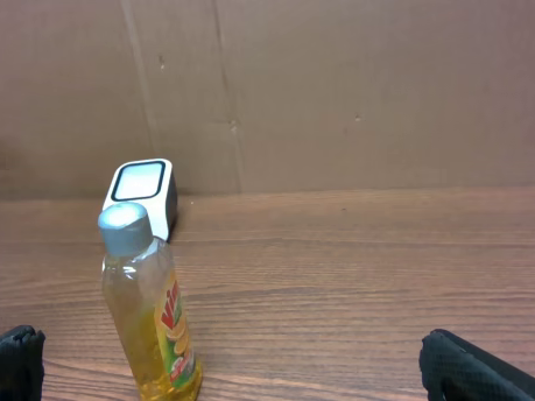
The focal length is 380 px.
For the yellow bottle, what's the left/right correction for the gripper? 6.5 cm to the left
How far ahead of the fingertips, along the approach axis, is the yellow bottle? 12.6 cm
